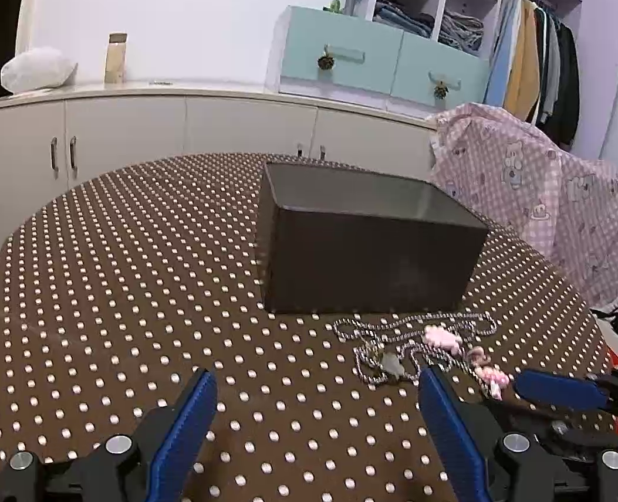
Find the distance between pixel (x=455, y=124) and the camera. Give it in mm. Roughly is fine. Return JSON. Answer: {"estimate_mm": 1067}
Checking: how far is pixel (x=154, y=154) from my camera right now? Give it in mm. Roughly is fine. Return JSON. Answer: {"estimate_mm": 951}
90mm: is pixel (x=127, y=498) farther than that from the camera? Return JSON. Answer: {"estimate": false}
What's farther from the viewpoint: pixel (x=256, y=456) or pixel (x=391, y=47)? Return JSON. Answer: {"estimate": "pixel (x=391, y=47)"}
